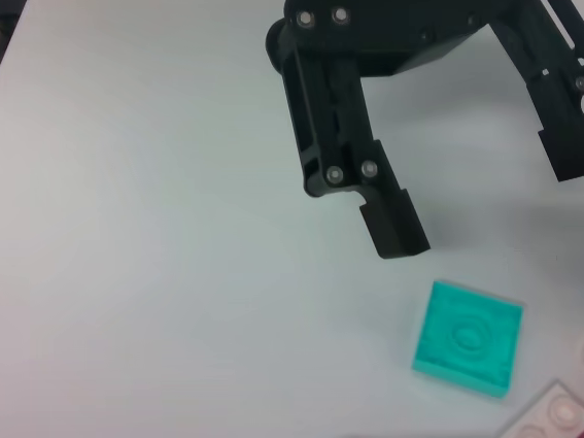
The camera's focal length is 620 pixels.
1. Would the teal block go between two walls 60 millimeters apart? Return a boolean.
True
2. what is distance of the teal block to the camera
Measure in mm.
216 millimeters
